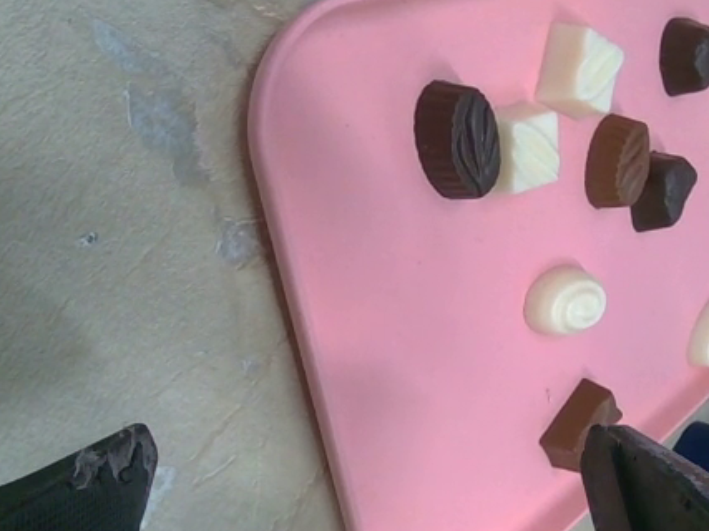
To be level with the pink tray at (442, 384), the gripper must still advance 0.068 m.
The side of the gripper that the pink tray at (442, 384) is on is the right.
